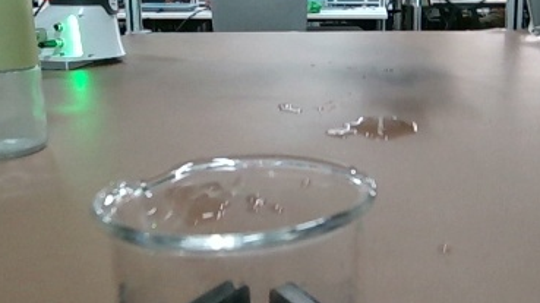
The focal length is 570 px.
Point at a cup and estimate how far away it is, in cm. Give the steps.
Pixel: (237, 259)
Opposite edges: (119, 294), (356, 294)
Size in pixels = 356 - 119 = 237 px
Physical size: about 4.2 cm
Depth = focal length * physical size / size in pixels = 570 * 4.2 / 237 = 10.1 cm
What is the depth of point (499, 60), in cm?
109.1
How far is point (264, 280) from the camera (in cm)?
9.5
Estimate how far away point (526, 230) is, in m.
0.373
